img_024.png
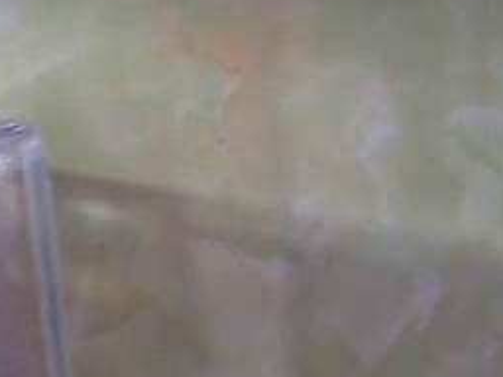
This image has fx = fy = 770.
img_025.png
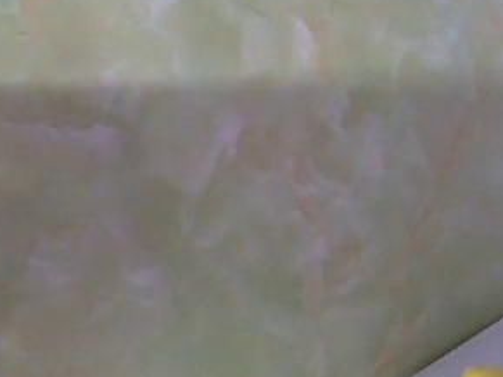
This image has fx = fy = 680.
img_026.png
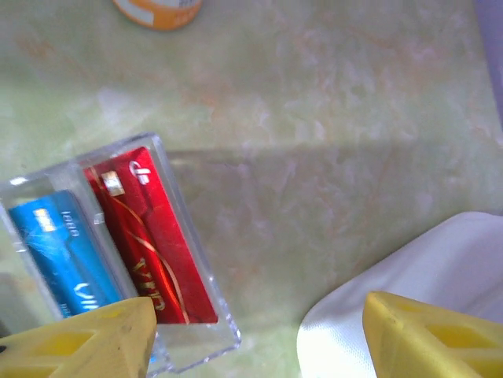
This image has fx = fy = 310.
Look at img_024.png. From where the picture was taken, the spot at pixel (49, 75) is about 15.6 cm away.
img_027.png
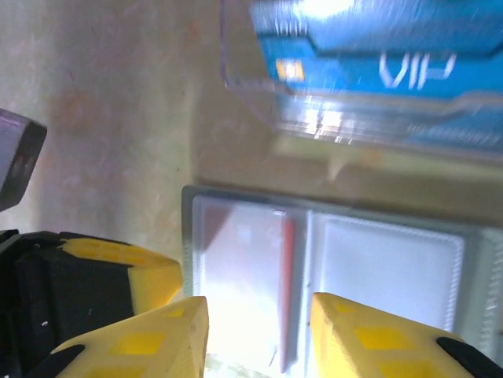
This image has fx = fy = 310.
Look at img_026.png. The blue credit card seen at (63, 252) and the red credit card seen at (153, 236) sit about 4.4 cm from each other.
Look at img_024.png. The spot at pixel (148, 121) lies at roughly 16.2 cm from the camera.
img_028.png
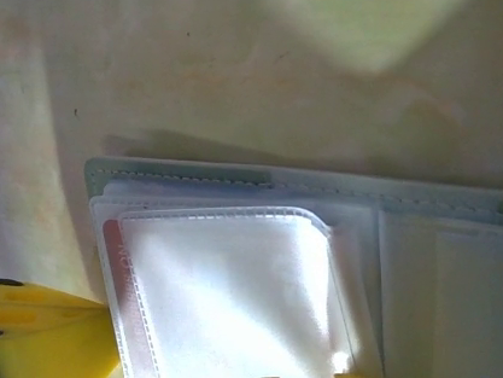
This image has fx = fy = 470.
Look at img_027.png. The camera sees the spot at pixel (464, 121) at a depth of 10.1 cm.
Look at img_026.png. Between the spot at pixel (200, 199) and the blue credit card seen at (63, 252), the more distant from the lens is the spot at pixel (200, 199).
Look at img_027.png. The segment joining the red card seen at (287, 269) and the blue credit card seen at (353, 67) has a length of 9.7 cm.
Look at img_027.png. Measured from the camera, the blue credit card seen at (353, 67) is 10.3 cm away.
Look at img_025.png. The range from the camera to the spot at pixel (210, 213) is 18.6 cm.
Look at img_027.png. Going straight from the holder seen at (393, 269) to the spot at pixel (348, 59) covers 8.6 cm.
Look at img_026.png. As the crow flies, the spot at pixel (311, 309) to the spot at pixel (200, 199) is 11.6 cm.
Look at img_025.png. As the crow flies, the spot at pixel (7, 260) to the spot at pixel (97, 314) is 2.8 cm.
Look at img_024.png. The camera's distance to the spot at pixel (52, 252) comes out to 15.7 cm.
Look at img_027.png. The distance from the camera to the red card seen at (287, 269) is 15.4 cm.
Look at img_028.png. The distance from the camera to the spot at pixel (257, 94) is 9.3 cm.
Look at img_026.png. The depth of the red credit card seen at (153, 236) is 13.5 cm.
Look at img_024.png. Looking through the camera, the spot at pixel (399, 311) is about 17.9 cm away.
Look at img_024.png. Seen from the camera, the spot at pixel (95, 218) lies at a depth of 15.9 cm.
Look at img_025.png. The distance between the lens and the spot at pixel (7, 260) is 16.2 cm.
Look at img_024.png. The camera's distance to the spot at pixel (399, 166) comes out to 17.8 cm.
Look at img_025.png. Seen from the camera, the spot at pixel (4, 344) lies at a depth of 16.6 cm.
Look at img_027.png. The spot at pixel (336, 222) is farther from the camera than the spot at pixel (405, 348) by 7.8 cm.
